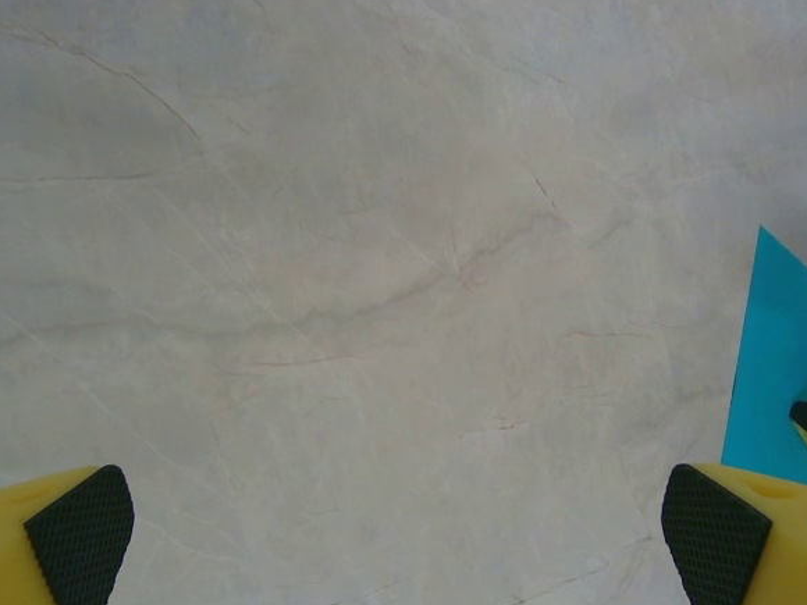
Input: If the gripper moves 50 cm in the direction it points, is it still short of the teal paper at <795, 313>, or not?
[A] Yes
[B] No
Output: [B]
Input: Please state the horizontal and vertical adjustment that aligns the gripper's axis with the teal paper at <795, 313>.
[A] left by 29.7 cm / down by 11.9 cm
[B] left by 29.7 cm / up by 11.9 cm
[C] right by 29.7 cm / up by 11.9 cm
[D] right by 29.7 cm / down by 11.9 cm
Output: [D]
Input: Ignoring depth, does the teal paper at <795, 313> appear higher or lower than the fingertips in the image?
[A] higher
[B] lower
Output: [A]
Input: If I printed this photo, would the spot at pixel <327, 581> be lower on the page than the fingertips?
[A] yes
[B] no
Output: [A]
